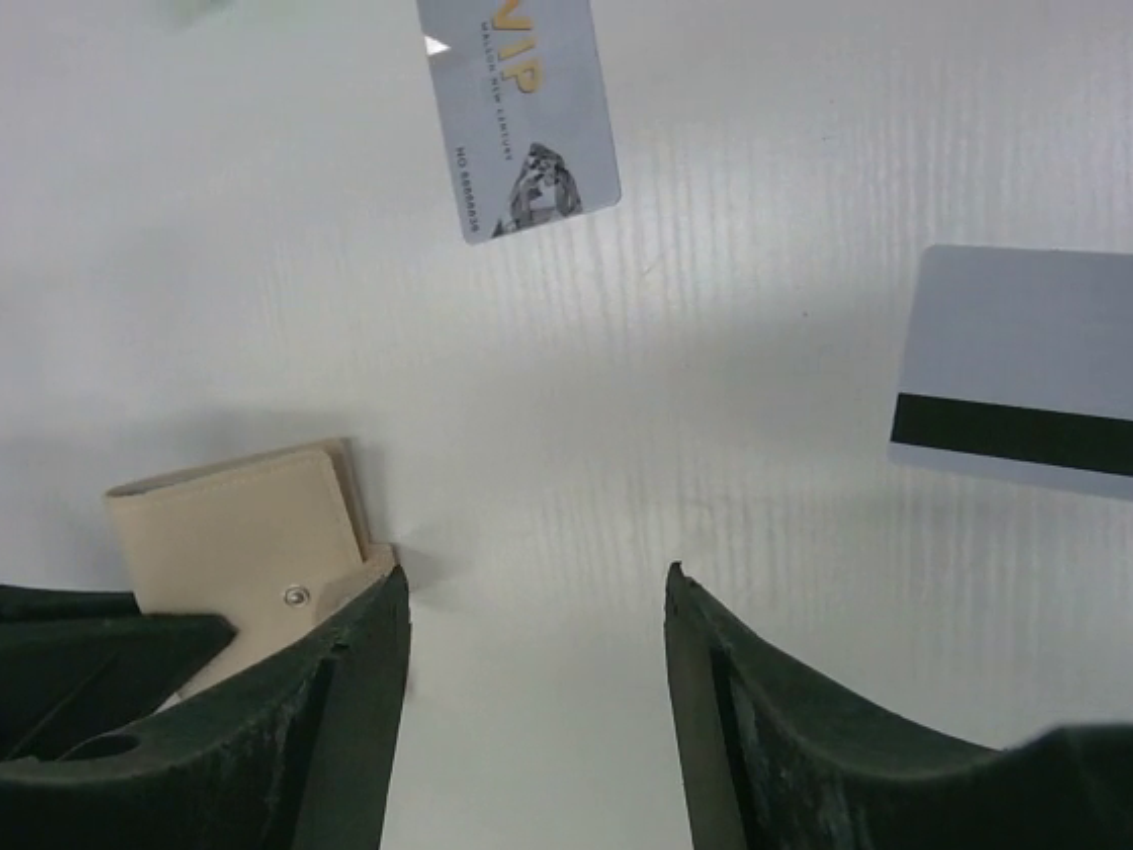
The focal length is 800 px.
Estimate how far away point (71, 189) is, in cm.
32.5
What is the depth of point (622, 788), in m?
0.267
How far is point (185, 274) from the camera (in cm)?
30.6
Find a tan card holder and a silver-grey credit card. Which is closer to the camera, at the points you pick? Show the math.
Tan card holder: at (253, 541), depth ≈ 26.7 cm
Silver-grey credit card: at (514, 61), depth ≈ 22.4 cm
Comparison: 22.4 < 26.7
Closer: silver-grey credit card
